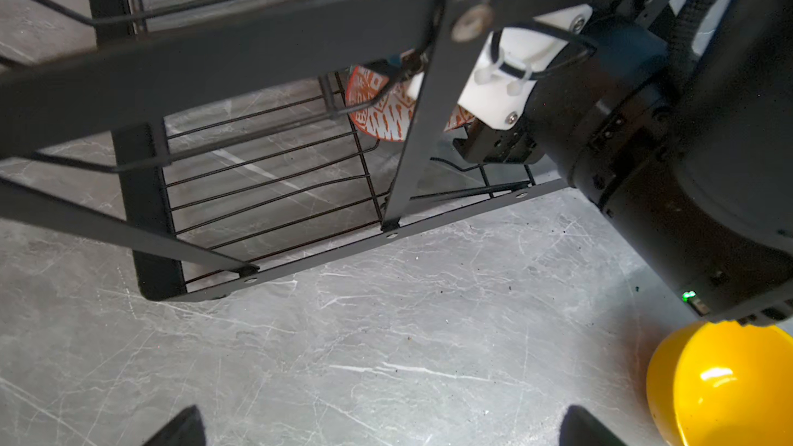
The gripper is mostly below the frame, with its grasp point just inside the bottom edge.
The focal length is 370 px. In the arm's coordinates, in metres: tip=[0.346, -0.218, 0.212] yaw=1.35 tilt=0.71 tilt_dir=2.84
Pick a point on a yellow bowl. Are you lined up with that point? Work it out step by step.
Yellow bowl: pixel (738, 420)
Spot straight below the gripper: (364, 353)
Offset right in the picture ~ 0.282 m
Offset up in the picture ~ -0.047 m
Picture right, in the arm's axes = (cos(yaw), sin(yaw)) = (cos(1.35), sin(1.35)) = (0.219, 0.976)
Picture up, in the arm's axes = (-sin(yaw), cos(yaw)) = (-0.976, 0.219)
Move = offset right * picture right + offset up * picture up = 0.282 * (0.219, 0.976) + (-0.047) * (-0.976, 0.219) = (0.108, 0.265) m
New position = tip + move = (0.346, -0.218) + (0.108, 0.265) = (0.454, 0.047) m
Length of the move = sqrt(0.108**2 + 0.265**2) = 0.286 m
Lined up (within 0.02 m)? 0.286 >= 0.02, so no
